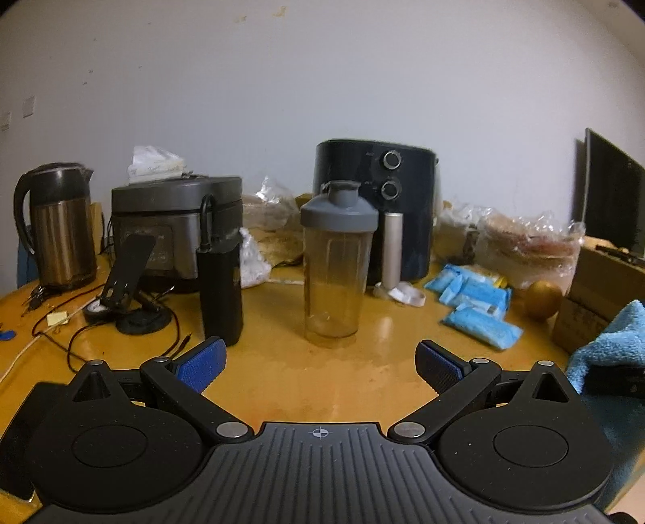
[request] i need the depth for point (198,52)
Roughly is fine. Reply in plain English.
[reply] In camera coordinates, point (198,52) has a depth of 31 inches.
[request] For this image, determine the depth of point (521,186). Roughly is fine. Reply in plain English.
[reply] The distance between the camera and point (521,186) comes out to 41 inches.
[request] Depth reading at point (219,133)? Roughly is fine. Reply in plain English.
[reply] Point (219,133) has a depth from the camera of 35 inches.
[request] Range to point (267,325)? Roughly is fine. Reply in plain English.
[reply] As far as I can tell, point (267,325) is 17 inches from the camera.
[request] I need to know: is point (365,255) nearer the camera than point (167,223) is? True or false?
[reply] true
